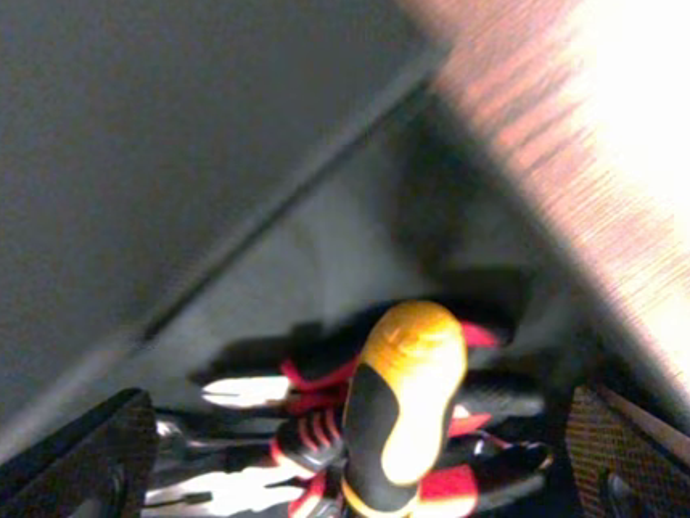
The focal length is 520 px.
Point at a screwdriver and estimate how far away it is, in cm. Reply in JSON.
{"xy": [409, 372], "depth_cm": 12.9}
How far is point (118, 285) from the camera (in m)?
0.09
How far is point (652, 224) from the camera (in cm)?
19.0
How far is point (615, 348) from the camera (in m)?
0.20
